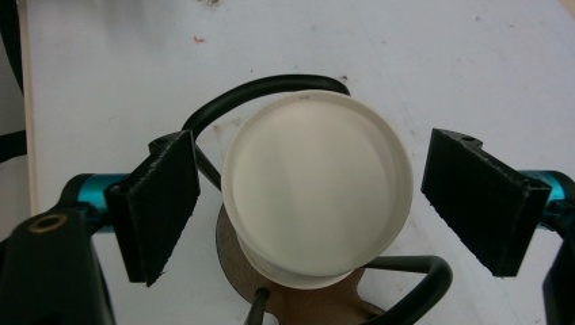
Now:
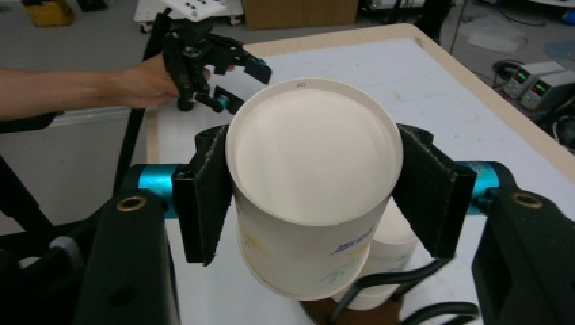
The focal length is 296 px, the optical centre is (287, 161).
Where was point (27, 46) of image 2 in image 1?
out of view
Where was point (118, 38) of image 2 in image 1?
out of view
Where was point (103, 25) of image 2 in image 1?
out of view
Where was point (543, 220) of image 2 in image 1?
on the gripper
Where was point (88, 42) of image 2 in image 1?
out of view
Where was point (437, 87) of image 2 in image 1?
out of view
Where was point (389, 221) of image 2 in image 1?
[320, 213]
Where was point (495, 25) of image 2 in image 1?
out of view
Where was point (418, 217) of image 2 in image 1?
on the gripper
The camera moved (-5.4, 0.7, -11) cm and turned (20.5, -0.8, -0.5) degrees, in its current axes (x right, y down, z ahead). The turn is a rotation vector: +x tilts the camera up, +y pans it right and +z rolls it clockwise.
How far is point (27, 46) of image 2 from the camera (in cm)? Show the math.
Same point in image 1: out of view, so can't triangulate
Depth by eye ≈ 166.6 cm
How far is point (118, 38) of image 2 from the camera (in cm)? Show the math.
Same point in image 1: out of view, so can't triangulate
Depth by eye ≈ 174.3 cm
